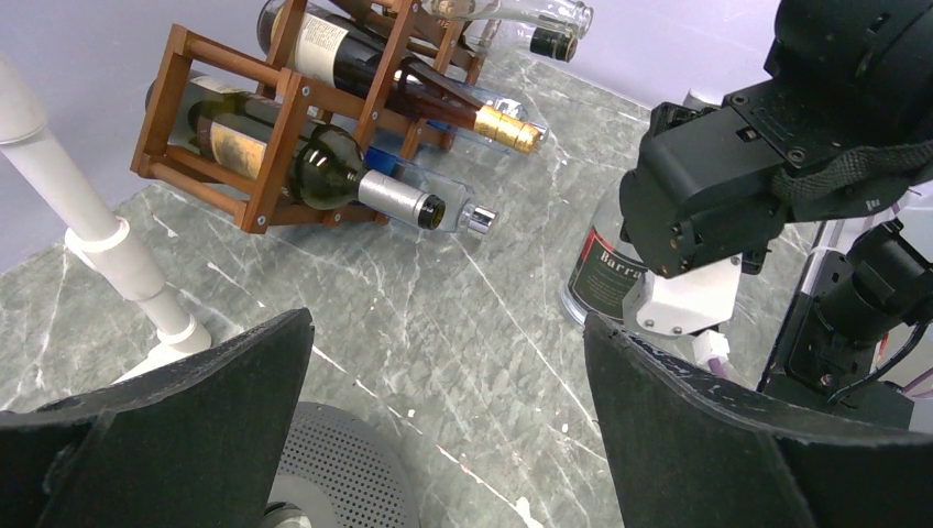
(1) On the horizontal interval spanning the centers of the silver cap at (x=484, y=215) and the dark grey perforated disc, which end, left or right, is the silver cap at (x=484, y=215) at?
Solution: right
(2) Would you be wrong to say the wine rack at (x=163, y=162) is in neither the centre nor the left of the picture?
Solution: yes
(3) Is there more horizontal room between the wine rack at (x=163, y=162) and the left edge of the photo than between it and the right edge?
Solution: no
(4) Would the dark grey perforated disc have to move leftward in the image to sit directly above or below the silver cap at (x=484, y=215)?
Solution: no
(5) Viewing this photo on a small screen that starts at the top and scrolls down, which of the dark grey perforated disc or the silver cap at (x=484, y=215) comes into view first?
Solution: the silver cap
